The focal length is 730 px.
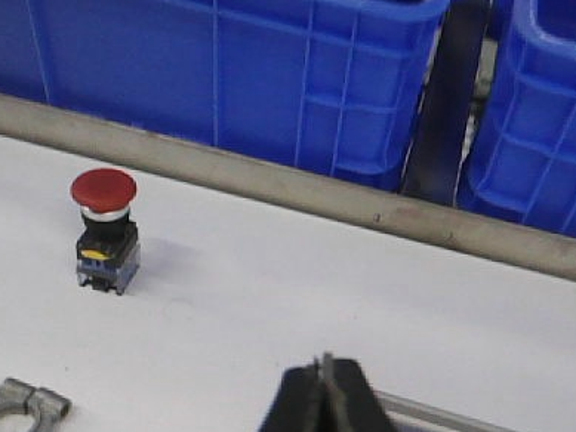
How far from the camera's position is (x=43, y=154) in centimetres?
59.2

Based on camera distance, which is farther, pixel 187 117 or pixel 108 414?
pixel 187 117

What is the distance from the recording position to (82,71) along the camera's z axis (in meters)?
0.557

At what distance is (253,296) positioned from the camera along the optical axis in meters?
0.496

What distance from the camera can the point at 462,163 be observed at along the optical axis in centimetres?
57.6

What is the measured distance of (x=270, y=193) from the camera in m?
0.574

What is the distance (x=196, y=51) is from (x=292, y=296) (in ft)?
0.603

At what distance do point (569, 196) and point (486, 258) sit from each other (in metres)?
0.080

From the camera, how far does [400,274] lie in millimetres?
529

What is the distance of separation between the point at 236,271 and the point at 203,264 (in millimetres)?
24

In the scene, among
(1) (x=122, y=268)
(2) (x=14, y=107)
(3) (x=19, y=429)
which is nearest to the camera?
(3) (x=19, y=429)

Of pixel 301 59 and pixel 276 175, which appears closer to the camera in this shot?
pixel 301 59

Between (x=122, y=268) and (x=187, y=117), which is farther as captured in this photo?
(x=187, y=117)

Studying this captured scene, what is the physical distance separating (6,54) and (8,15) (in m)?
0.037

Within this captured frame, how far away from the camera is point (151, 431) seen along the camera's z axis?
407 millimetres

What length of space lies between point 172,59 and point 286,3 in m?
0.104

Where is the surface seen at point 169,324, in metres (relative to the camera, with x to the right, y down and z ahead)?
(-0.075, 0.069, 0.468)

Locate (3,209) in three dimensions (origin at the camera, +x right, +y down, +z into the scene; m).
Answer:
(-0.205, -0.005, 0.537)

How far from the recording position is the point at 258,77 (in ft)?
1.683

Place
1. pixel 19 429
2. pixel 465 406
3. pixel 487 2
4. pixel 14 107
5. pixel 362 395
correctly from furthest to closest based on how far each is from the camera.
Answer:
1. pixel 487 2
2. pixel 14 107
3. pixel 465 406
4. pixel 19 429
5. pixel 362 395

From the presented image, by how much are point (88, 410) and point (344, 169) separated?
0.827 feet

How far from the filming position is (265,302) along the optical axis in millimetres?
493

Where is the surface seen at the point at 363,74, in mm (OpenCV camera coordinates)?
(51, -94, 486)
